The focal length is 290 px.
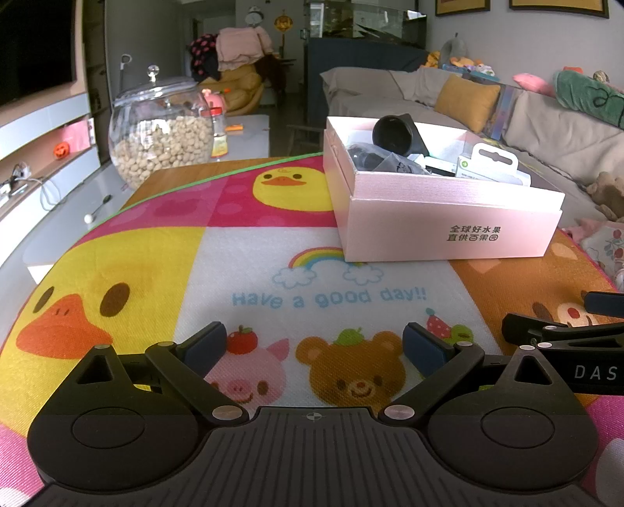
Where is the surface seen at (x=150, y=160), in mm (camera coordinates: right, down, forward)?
(-359, -213, 547)

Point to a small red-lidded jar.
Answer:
[219,133]

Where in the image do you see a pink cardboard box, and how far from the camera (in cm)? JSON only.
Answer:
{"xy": [449, 230], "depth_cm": 19.5}

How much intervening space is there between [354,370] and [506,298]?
0.427 ft

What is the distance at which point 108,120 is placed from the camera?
7.095ft

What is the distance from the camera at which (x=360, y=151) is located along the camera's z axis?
0.291 metres

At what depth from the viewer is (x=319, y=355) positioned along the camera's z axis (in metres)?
0.149

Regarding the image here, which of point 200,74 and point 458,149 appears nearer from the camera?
point 458,149

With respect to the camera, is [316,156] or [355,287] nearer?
[355,287]

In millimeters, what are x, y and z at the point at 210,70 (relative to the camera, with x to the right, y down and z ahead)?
(-885, -1609, 2022)

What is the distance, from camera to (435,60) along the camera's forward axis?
174.7 centimetres

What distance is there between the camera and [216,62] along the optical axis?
6.549 ft

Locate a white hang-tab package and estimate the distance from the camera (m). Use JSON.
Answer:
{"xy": [491, 166], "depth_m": 0.202}

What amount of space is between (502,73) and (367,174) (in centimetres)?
175.5

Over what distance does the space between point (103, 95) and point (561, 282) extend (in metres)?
3.368

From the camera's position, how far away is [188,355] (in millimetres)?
94

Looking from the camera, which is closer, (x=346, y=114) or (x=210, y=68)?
(x=346, y=114)

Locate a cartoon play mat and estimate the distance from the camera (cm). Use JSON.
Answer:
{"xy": [242, 273], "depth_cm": 19.7}

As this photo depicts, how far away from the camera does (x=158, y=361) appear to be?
76 millimetres

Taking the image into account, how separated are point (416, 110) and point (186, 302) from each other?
4.987 feet

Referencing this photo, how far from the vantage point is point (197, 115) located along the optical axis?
0.611 metres
